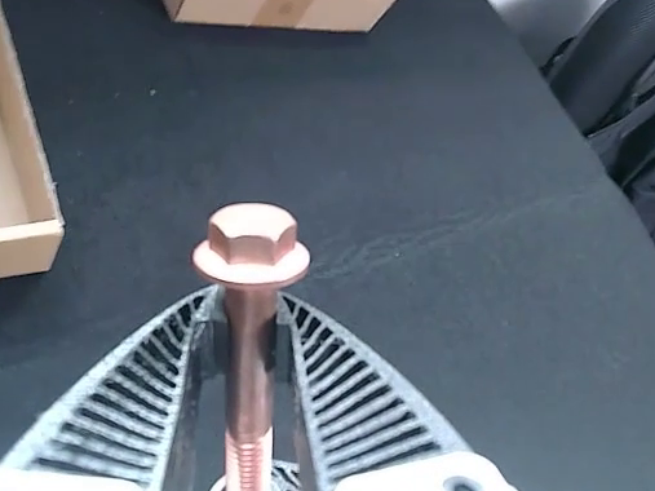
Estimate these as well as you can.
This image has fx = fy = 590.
Based on this photo, what's the distance between the copper bolt at (247, 372) and the spot at pixel (114, 482) in centimetres?
Answer:
My estimate is 4.7 centimeters.
Estimate the camera's range to the copper bolt at (247, 372). Report lengths in centimetres.
Answer:
It's about 12.0 centimeters away.
What's the camera depth reading for the spot at pixel (243, 5) in centimetres?
Answer:
Its depth is about 41.6 centimeters.
